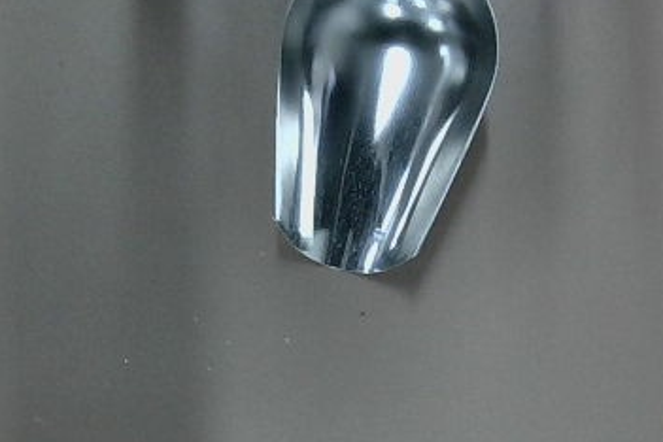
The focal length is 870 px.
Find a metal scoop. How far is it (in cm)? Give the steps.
Pixel: (391, 34)
Opposite edges: (281, 50), (496, 62)
Size in pixels = sqrt((496 - 281)^2 + (62 - 50)^2) = 215 px
Physical size: about 9.6 cm
Distance from the camera = focal length * physical size / size in pixels = 870 * 9.6 / 215 = 38.8 cm
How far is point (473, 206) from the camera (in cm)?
42.5
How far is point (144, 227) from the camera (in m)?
0.413
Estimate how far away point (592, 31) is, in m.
0.435
